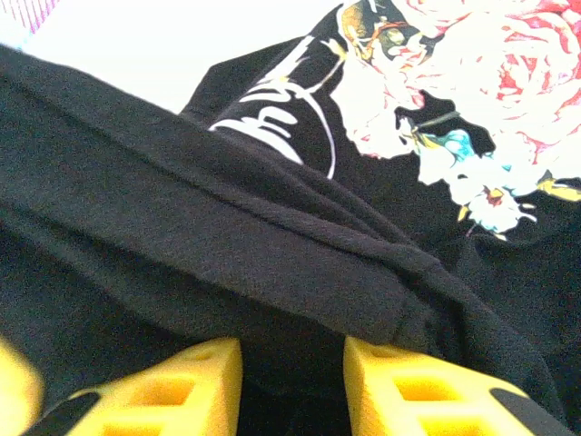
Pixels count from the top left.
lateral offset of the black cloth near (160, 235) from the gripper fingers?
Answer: Left by 2.6 cm
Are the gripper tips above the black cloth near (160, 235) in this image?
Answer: No
